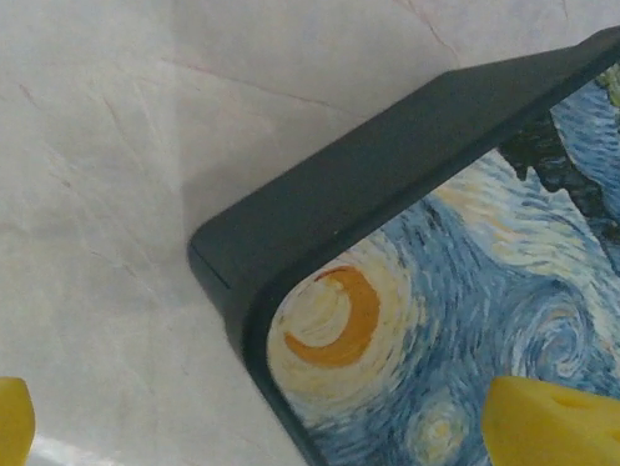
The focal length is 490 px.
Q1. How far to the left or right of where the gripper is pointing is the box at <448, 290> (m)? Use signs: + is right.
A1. 0.039

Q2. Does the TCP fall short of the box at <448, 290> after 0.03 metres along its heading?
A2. no

